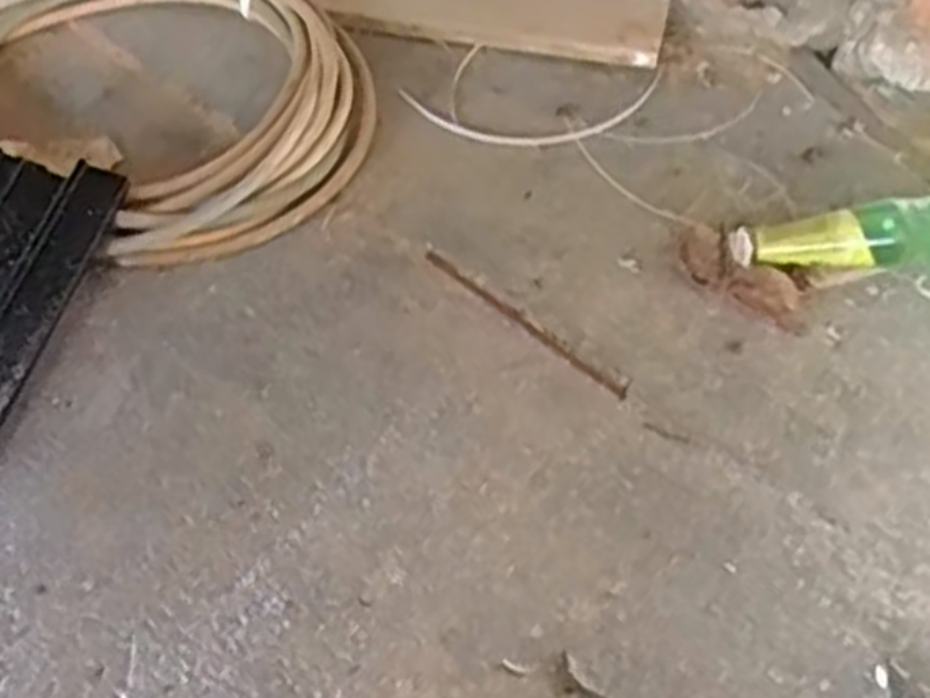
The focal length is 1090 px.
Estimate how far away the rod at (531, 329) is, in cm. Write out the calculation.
Endpoints: (425, 251), (627, 393)
True span ~ 20.5 cm
Apparent span = sqrt((627 - 425)**2 + (393 - 251)**2) = 247 px
Distance = focal length * true span / apparent span = 1090 * 20.5 / 247 = 90.5 cm
